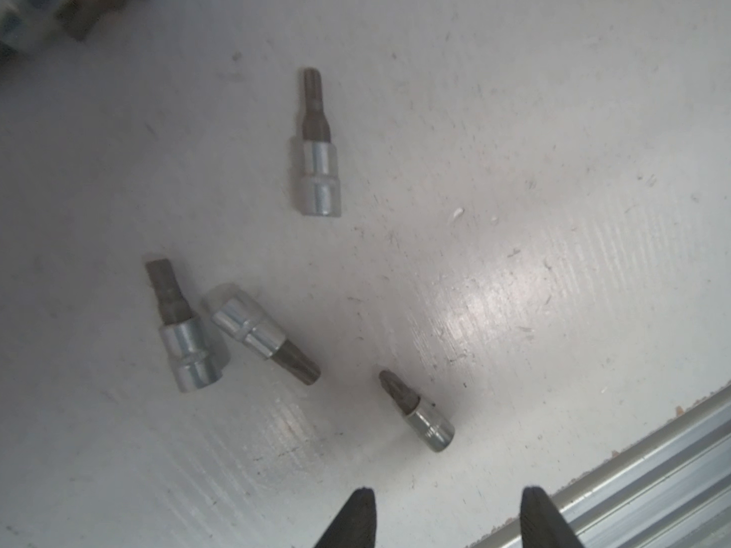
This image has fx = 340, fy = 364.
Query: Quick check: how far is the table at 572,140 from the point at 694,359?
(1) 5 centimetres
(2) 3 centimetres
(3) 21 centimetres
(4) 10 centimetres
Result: (4)
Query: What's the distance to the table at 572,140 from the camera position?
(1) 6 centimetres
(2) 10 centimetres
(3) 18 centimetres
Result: (2)
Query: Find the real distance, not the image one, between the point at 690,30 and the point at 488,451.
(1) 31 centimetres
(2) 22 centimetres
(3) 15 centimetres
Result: (3)
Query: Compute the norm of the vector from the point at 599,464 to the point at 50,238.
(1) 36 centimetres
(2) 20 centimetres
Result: (2)
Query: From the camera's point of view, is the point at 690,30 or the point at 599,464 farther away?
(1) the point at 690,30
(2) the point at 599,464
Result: (2)
